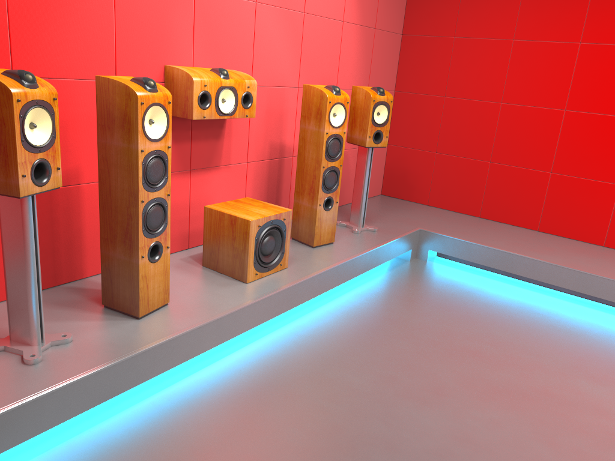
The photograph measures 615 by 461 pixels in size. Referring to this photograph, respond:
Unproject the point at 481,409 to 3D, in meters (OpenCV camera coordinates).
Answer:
(0.79, 0.80, 2.40)

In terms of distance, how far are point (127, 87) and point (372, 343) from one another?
1772 mm

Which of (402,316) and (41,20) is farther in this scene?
(402,316)

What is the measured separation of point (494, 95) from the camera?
4470mm

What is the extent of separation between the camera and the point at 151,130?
2.24 metres

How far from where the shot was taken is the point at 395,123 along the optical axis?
5.05 meters

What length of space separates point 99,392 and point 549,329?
101 inches

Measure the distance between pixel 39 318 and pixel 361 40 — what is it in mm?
3298

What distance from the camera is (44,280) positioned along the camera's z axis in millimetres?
2587

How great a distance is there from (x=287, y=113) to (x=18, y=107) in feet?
7.34

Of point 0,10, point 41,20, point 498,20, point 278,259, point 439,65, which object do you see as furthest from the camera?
point 439,65

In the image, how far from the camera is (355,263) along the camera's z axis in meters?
3.48

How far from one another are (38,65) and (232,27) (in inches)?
48.2

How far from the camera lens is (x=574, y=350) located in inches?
119

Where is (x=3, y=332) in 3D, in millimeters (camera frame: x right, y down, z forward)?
(-1253, 419, 2194)

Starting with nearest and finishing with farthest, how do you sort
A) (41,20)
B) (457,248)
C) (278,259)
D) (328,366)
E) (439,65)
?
(41,20) < (328,366) < (278,259) < (457,248) < (439,65)

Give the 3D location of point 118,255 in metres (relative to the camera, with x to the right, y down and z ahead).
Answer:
(-0.84, 0.11, 2.36)

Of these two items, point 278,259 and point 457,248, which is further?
point 457,248

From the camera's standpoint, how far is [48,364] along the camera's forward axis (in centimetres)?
201

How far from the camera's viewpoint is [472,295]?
3.67 metres

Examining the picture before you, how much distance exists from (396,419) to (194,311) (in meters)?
1.04

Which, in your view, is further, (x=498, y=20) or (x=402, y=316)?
(x=498, y=20)

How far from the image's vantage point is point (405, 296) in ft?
11.6
